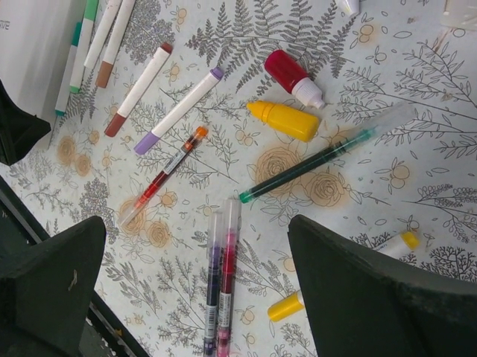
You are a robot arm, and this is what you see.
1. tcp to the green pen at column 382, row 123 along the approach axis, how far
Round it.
approximately 0.10 metres
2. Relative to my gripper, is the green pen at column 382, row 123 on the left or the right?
right
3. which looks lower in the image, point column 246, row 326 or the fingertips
point column 246, row 326
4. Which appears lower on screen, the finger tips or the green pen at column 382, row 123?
the finger tips
